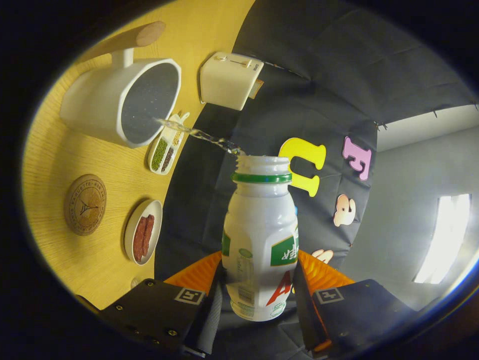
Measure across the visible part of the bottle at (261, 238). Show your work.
Real size ≈ 4.9 cm
Edge pixels: (222, 238), (298, 238)
Apparent size = 298 − 222 = 76 px
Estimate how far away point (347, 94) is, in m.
1.03
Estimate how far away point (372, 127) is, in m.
1.28
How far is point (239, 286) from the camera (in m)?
0.10
